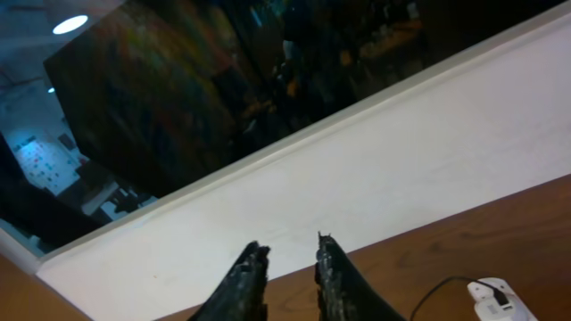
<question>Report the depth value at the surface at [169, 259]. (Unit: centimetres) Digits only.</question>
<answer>86.1</answer>
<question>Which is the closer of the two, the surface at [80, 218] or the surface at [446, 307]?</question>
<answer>surface at [446, 307]</answer>
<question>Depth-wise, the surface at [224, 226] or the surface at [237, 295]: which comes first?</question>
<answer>surface at [237, 295]</answer>
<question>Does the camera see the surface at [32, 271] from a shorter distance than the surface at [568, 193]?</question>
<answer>No</answer>
